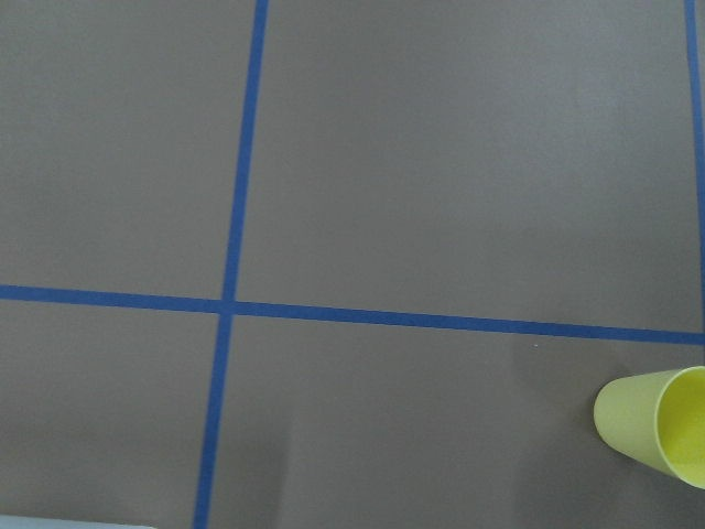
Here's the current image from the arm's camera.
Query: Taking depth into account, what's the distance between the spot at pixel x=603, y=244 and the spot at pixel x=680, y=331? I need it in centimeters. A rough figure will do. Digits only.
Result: 9
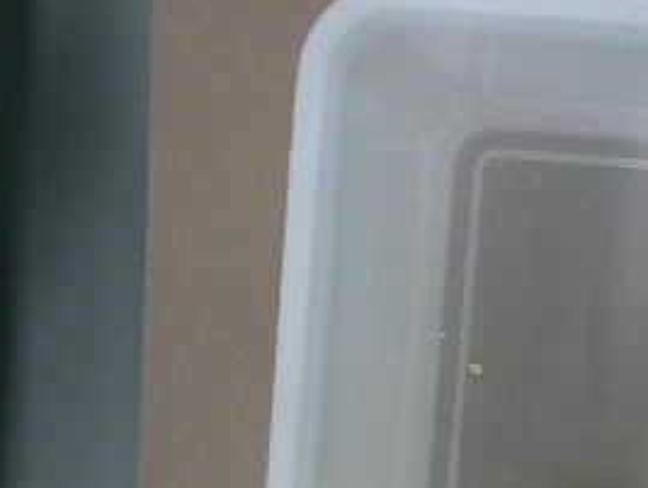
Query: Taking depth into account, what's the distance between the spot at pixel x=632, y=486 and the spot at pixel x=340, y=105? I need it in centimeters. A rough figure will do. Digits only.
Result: 13
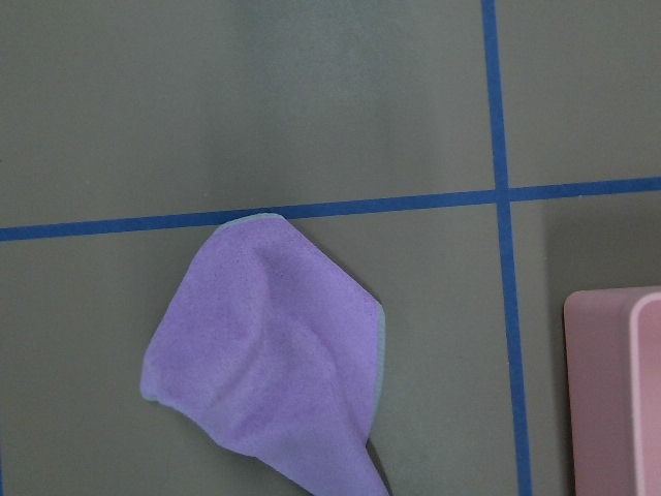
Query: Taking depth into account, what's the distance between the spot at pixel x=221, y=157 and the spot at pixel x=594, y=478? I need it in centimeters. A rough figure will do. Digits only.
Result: 34
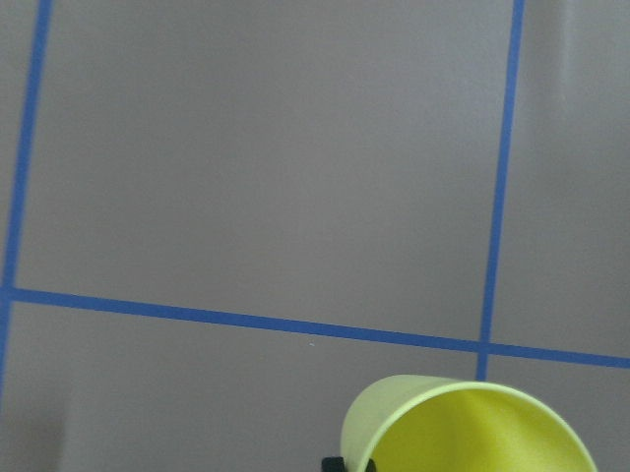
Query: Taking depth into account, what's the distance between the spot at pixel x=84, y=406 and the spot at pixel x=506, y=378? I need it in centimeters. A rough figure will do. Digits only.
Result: 38
